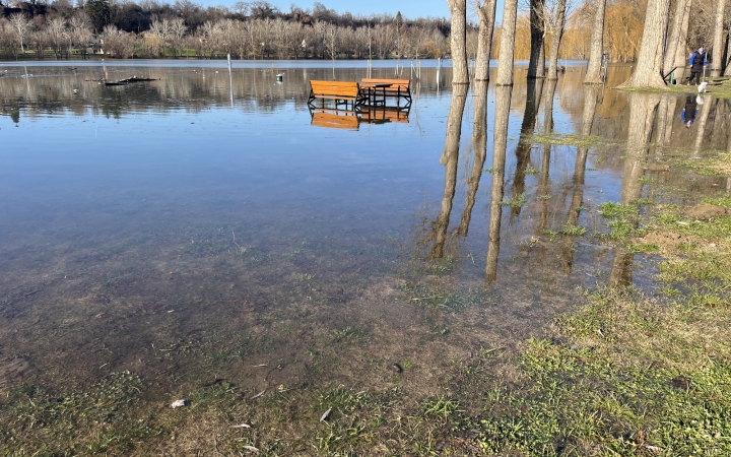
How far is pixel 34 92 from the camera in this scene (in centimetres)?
2491

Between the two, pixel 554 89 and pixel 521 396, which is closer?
pixel 521 396

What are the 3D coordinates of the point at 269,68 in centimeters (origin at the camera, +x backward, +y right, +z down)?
(-6025, -1144, -1906)

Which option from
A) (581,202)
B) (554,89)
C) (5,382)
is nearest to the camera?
(5,382)

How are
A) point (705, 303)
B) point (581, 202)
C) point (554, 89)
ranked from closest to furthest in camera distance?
point (705, 303) → point (581, 202) → point (554, 89)

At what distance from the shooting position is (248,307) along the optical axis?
395 cm

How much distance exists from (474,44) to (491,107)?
6598 centimetres

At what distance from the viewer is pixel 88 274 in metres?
4.54

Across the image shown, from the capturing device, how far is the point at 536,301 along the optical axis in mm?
4008

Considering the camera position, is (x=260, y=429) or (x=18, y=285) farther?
(x=18, y=285)

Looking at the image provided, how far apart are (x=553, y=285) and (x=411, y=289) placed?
3.95 feet

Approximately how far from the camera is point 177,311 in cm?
389

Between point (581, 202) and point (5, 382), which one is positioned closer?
point (5, 382)

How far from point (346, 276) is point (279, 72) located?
46573 millimetres

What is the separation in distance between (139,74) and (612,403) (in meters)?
47.8

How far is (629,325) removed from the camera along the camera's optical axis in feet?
11.8

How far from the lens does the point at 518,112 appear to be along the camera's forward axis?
17250 mm

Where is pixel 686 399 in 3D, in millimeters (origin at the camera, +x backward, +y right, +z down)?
(-2789, 1773, 944)

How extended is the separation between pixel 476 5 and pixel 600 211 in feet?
72.9

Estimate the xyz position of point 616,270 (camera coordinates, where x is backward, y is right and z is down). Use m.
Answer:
(-4.52, 2.25, 0.38)

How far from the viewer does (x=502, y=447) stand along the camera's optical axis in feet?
8.19

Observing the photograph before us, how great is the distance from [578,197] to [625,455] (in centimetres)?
501

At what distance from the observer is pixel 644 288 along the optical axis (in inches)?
163
